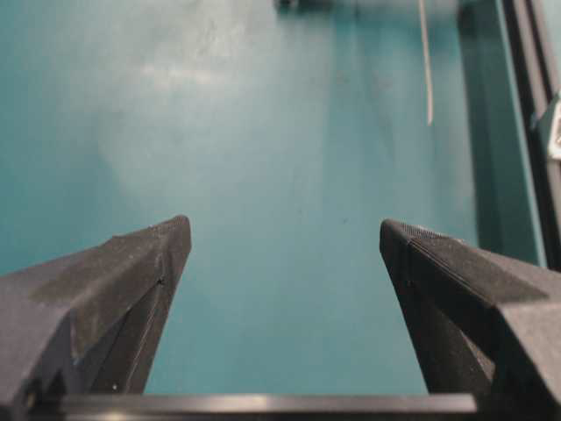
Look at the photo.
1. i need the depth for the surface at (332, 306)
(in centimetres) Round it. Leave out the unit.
29
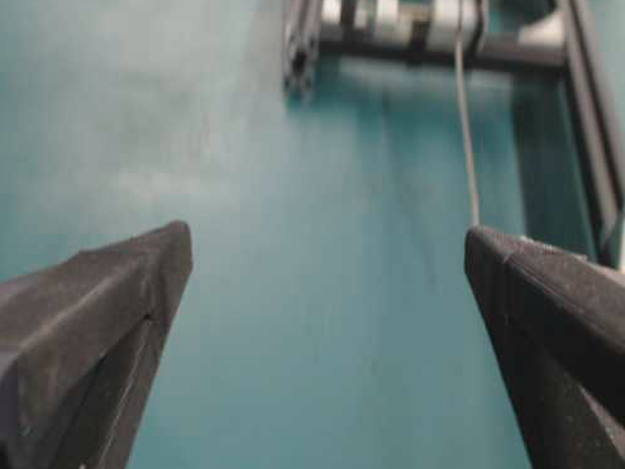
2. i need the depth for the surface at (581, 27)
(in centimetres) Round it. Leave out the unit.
50
